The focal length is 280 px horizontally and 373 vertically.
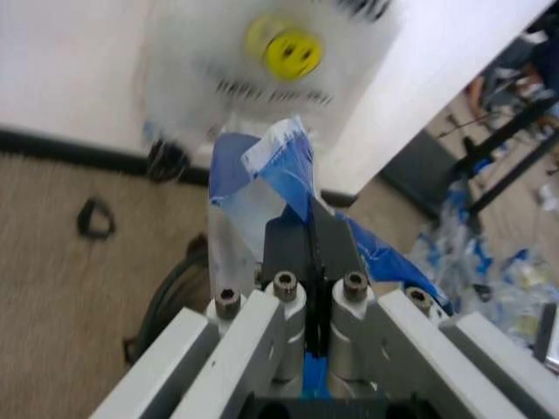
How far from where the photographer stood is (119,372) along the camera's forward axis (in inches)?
18.41

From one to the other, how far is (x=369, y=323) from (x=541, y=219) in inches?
122.88

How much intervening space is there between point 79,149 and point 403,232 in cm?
104.2

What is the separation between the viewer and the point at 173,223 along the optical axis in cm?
61.6

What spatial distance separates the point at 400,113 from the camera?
68.4cm

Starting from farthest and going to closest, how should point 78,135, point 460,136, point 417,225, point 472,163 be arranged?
point 460,136, point 472,163, point 417,225, point 78,135

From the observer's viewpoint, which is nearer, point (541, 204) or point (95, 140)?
point (95, 140)

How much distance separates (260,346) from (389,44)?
0.50 meters

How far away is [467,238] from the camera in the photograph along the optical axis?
1050 mm

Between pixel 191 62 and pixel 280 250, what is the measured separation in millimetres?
330

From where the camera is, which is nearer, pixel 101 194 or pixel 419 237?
pixel 101 194

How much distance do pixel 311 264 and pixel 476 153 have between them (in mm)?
1662

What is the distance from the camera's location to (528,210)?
7.368 feet

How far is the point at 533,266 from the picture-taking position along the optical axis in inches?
43.93

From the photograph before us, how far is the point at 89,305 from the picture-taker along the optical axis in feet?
1.57

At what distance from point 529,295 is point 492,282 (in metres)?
0.12

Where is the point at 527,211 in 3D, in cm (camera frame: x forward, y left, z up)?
(221.9, -197.7, -0.2)

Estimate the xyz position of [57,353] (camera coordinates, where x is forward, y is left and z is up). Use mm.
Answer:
(432, 338, -165)

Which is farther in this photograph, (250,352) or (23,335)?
(23,335)

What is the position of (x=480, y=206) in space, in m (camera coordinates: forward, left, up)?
(1.306, -0.944, 0.017)

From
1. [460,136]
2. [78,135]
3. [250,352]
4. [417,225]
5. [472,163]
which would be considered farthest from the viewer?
[460,136]

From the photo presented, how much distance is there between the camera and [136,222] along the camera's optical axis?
1.877 ft

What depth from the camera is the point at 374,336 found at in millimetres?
79
